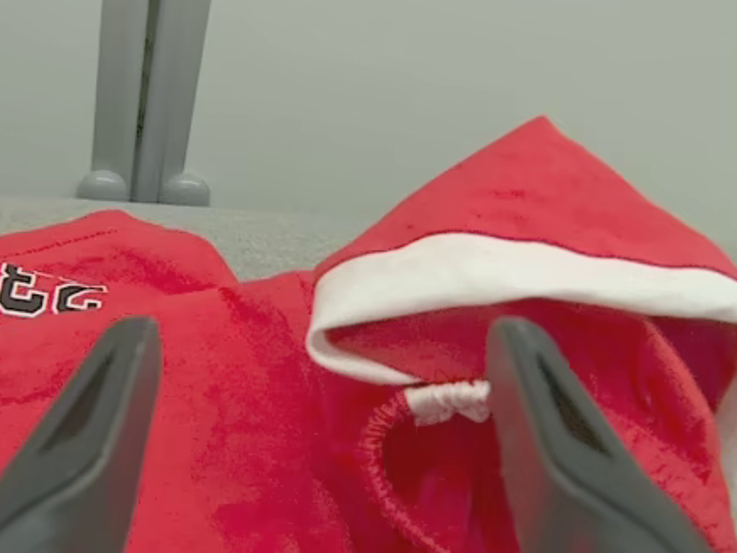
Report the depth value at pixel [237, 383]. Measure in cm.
24.3 cm or so.
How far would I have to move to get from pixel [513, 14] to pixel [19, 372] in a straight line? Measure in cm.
Somewhere around 58.7 cm.
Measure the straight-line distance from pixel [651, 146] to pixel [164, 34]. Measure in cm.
They're about 48.8 cm apart.
